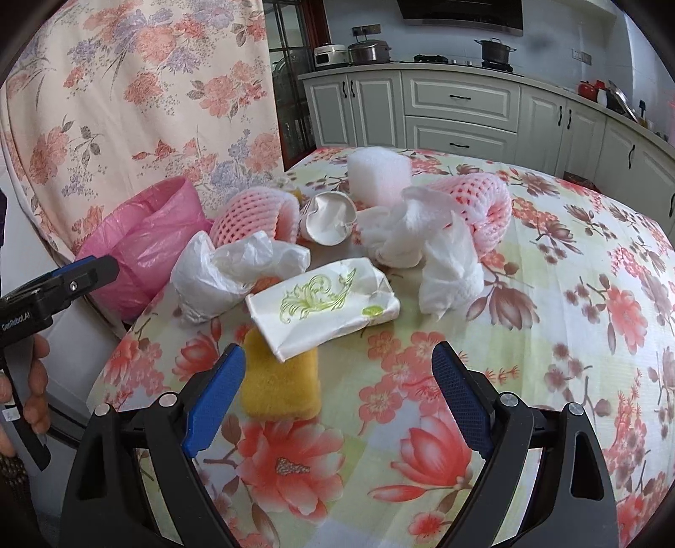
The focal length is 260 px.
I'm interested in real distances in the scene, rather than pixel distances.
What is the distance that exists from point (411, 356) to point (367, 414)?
5.1 cm

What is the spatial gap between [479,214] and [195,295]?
0.778 feet

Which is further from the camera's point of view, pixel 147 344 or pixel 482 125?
pixel 482 125

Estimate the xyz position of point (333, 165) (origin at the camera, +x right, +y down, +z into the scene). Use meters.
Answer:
(-0.010, -0.197, 0.424)

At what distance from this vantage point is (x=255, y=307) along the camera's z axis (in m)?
0.151

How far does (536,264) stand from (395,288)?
152 millimetres

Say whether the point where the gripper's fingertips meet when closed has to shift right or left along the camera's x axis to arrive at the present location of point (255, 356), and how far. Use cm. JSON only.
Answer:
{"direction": "left", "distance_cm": 5.5}

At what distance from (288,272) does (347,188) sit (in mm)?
214

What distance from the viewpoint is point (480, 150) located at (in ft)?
4.276

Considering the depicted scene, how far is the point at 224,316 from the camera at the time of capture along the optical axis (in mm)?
229

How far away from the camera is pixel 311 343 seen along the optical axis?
14.3 cm

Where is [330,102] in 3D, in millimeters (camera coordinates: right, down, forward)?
(-65, -1283, 1579)

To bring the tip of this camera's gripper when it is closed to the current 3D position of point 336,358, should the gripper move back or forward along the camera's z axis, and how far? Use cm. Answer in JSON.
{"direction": "forward", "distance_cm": 5.3}

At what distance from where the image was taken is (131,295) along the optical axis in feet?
0.833

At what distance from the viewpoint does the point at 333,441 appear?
141 millimetres

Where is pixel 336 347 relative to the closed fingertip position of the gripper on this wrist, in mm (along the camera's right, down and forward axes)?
(-3, 14, 59)

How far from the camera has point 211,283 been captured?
0.194 metres

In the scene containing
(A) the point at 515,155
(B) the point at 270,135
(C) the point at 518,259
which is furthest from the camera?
(A) the point at 515,155

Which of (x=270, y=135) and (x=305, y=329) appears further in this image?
(x=270, y=135)

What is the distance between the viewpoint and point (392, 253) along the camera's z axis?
20.8 cm

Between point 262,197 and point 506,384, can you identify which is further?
point 262,197

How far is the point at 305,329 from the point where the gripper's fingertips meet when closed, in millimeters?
30

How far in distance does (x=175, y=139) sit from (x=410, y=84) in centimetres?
144.6

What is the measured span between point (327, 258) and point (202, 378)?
7.48 inches

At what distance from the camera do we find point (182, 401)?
0.221 feet

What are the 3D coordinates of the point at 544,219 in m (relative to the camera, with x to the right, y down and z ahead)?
(0.262, -0.075, 0.249)

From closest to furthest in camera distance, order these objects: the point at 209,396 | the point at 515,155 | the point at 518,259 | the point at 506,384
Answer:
the point at 209,396 < the point at 506,384 < the point at 518,259 < the point at 515,155
